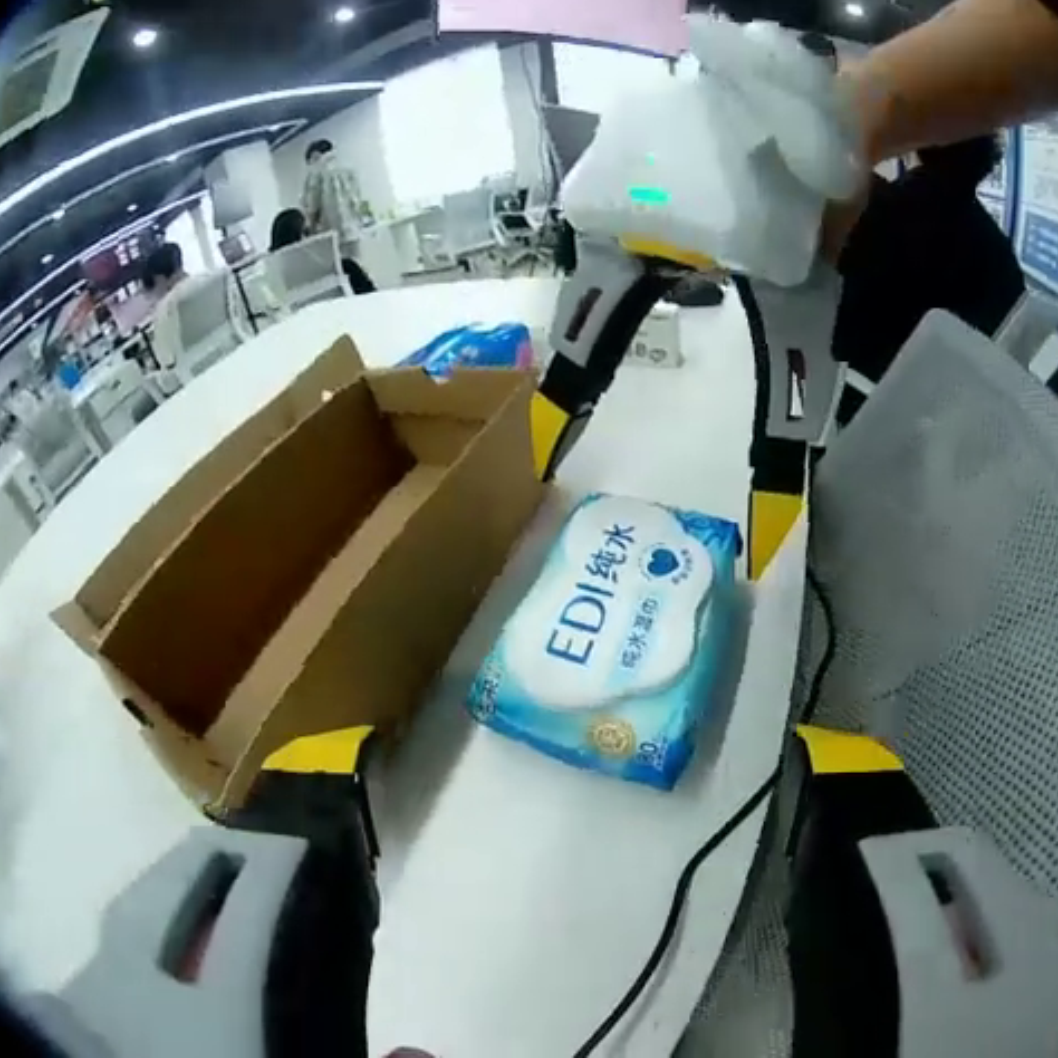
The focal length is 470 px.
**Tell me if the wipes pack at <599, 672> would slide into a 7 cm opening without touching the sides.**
no

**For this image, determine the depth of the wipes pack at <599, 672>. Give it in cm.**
17.6 cm

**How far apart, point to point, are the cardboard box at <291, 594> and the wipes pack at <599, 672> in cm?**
23.4 cm

